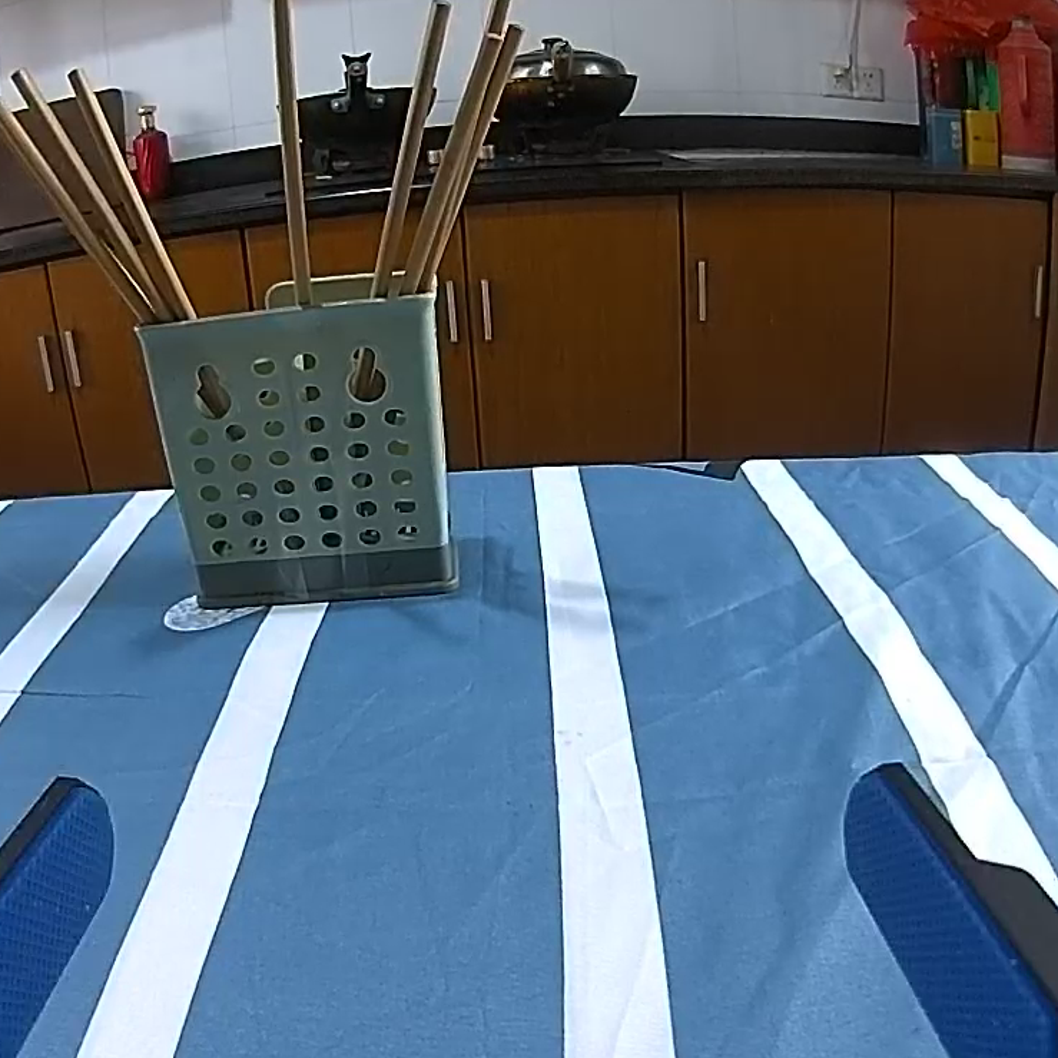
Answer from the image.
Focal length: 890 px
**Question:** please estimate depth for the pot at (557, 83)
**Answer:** It's about 1.46 meters away.

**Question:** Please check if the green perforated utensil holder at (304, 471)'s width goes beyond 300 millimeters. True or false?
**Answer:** false

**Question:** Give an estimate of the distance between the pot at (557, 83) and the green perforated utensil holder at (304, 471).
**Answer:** 1.35 meters or so.

